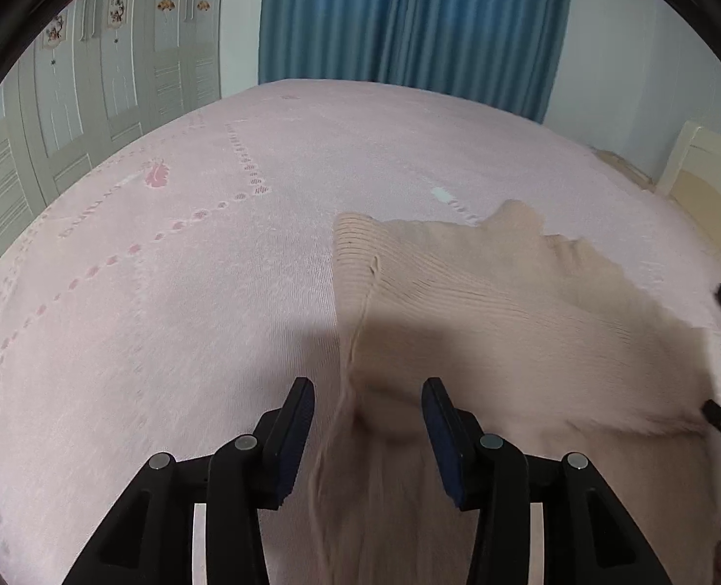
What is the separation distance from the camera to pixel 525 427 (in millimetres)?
130

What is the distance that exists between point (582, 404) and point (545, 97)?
2070mm

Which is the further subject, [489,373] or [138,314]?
[138,314]

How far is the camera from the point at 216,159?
1.184 feet

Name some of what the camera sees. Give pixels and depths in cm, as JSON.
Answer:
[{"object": "pink bedspread", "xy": [177, 288], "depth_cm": 18.8}, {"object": "beige ribbed knit sweater", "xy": [495, 312], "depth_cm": 16.2}]

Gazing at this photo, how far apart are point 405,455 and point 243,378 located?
9.1cm

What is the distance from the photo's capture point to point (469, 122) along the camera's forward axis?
67.7cm

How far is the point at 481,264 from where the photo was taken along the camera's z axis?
21.9 cm

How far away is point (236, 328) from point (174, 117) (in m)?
1.955

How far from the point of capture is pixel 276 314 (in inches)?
7.07

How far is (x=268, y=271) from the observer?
0.206 meters

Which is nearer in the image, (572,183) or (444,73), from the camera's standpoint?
(572,183)

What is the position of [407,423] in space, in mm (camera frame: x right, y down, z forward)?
(22, 61, 128)

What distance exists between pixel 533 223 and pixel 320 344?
0.722 feet

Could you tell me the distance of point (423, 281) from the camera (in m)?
0.167

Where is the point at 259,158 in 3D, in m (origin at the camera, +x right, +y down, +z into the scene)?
(-0.134, -0.180, 0.357)

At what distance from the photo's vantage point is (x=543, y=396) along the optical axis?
0.137 m

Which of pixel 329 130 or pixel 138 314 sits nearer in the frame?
pixel 138 314
